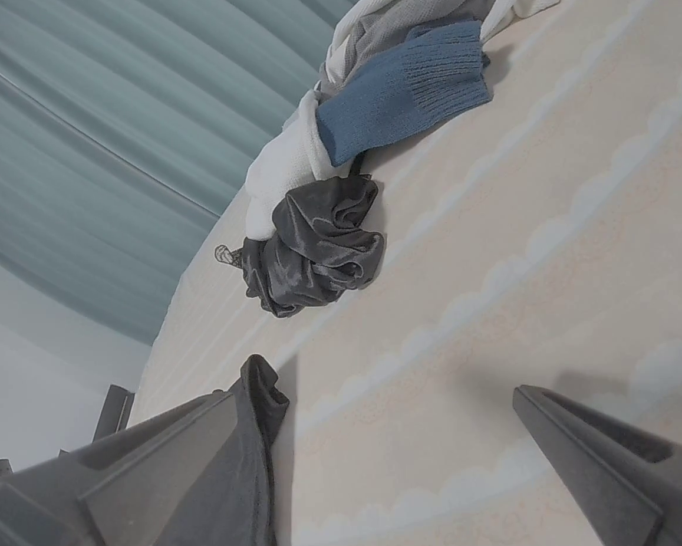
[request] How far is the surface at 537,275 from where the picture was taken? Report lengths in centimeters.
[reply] ~12.2 centimeters.
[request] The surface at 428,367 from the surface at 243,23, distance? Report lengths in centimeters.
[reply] ~155.4 centimeters.
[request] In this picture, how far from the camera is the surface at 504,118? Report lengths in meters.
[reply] ~0.178 meters.
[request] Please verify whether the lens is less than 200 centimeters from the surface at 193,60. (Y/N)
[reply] Y.
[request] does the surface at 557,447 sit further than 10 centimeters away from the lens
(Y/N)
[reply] N.
